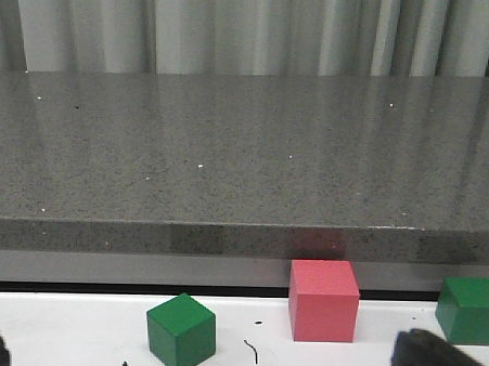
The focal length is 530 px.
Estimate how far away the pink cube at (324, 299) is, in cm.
53.7
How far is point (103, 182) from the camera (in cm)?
64.3
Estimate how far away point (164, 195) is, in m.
0.613
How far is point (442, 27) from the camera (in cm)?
105.2
